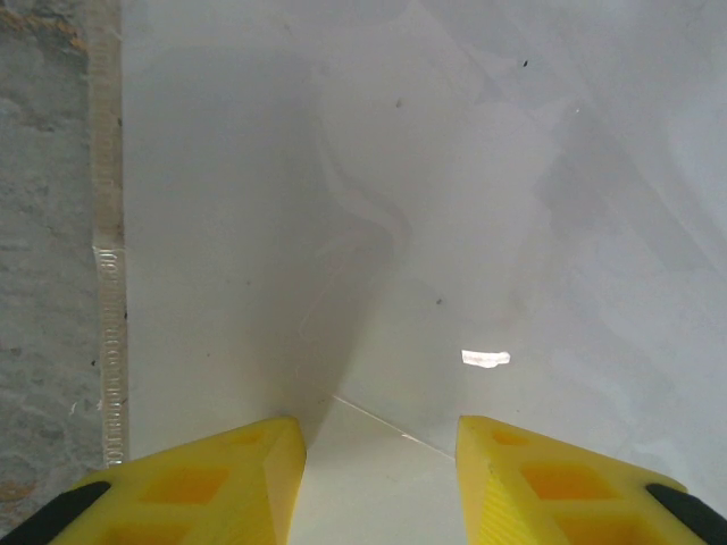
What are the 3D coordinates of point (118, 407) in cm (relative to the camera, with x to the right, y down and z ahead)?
(-4.6, 2.5, 8.1)

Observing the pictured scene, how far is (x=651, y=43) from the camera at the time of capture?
9.2cm

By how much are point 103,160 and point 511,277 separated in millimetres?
80

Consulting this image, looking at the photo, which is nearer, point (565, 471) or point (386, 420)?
point (565, 471)

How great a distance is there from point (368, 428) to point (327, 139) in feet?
0.20

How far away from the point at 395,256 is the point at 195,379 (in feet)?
0.15

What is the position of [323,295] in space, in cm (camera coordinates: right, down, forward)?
(-0.9, 0.4, 8.7)

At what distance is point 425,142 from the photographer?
84 mm

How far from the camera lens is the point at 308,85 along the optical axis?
3.01 inches

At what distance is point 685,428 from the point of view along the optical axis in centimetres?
12.5

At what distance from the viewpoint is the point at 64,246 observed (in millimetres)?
73

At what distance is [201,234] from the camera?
78 mm

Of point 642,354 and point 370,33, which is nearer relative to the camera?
point 370,33

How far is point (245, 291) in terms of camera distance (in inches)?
3.24

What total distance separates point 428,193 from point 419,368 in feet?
0.12

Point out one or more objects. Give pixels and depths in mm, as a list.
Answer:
- counter [46,285]: 73 mm
- files [454,170]: 87 mm

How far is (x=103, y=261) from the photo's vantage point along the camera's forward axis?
75 mm
